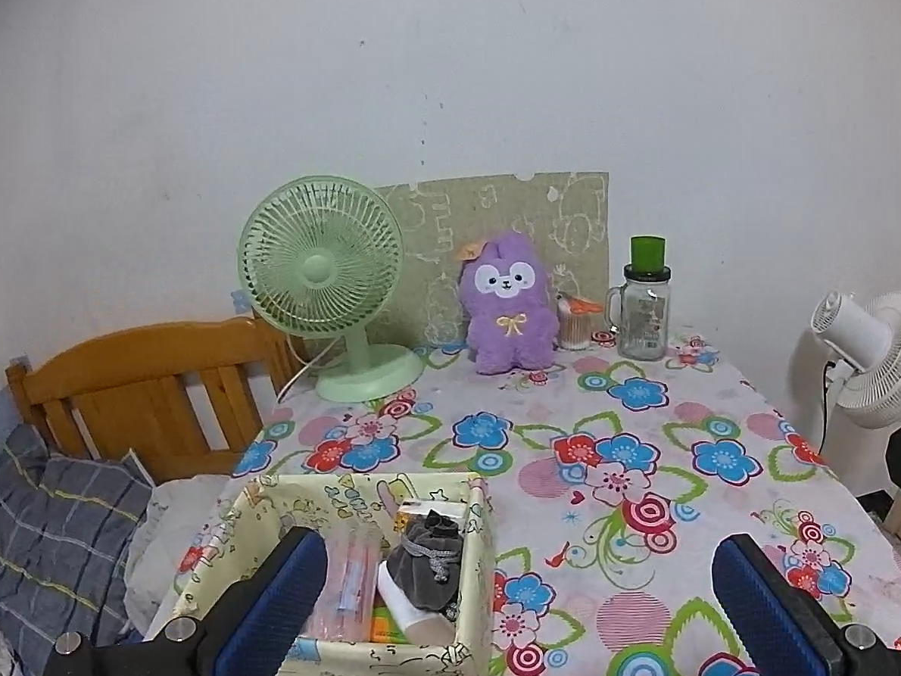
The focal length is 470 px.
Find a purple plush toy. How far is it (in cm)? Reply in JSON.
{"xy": [513, 318], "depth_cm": 67.1}
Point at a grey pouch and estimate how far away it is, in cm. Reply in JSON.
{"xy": [425, 564], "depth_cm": 27.9}
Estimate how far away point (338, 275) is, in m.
0.52
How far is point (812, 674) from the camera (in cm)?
5.7
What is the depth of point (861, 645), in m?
0.06
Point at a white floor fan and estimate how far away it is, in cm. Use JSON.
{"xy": [888, 345], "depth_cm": 66.9}
